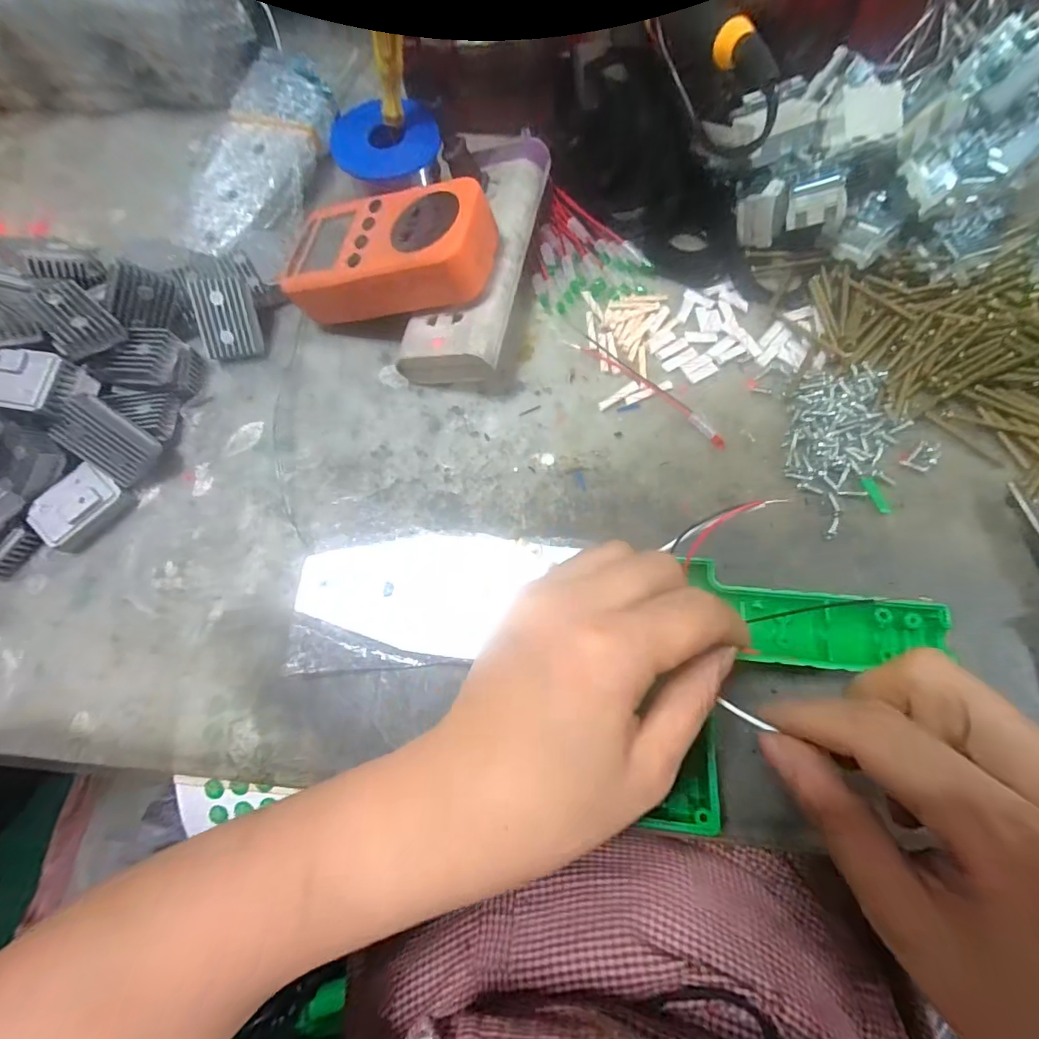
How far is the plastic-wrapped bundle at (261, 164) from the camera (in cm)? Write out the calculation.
Opposite edges: (304, 59), (213, 255)
Real span ≈ 15.2 cm
Span in the image = √((304 - 213)² + (255 - 59)²) = 216 px
Focal length ≈ 480 px
Depth = focal length · real span / span in the image = 480 · 15.2 / 216 = 33.8 cm
